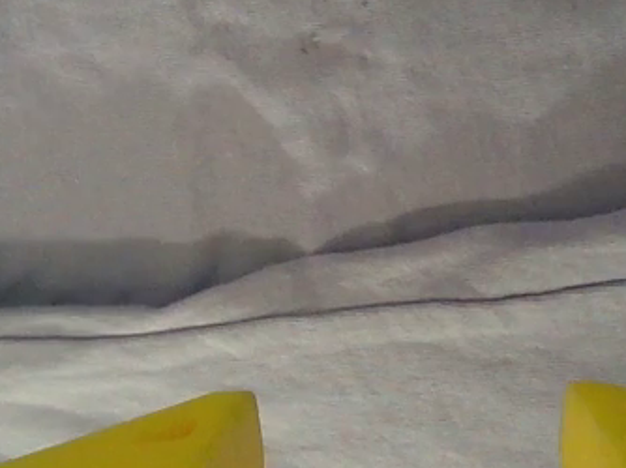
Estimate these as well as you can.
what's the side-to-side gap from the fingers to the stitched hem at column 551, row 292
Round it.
Close to 0.03 m right.

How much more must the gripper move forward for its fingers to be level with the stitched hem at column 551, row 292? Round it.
0.05 m.

